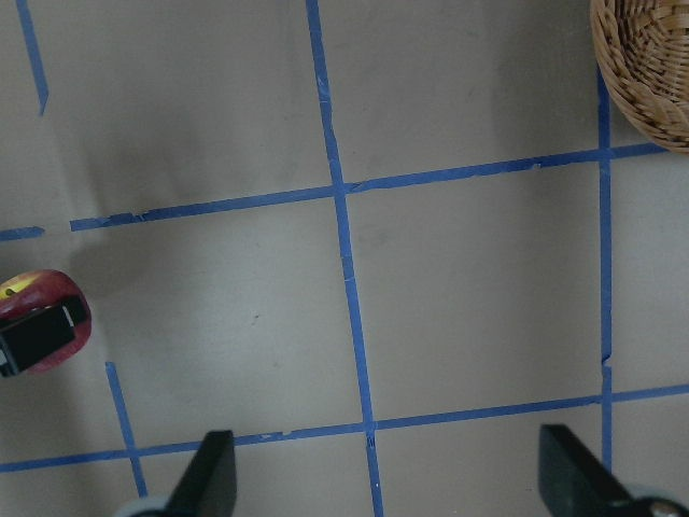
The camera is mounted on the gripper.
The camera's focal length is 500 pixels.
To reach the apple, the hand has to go left.
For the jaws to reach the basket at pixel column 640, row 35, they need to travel 22.2 cm right, 21.3 cm up and 26.7 cm forward.
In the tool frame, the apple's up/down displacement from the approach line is 1.2 cm up.
